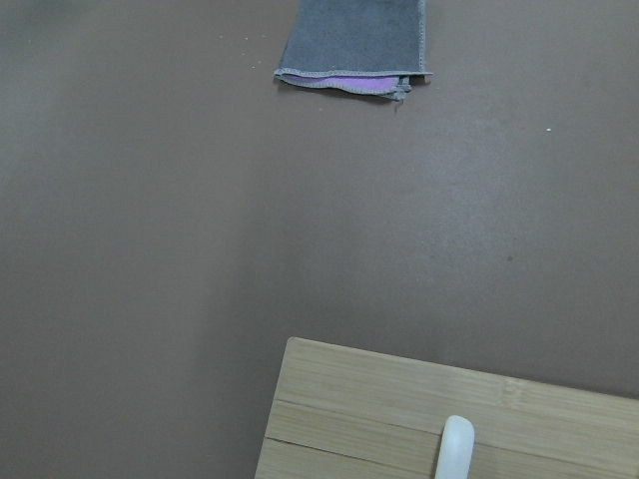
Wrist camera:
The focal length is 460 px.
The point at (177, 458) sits 298 mm from the camera.
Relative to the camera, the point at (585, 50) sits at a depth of 412 mm.
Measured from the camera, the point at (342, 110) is 408 mm away.
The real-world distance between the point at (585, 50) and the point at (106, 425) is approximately 493 mm.
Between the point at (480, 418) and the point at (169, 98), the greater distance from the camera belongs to the point at (169, 98).
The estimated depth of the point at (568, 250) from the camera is 333 mm.
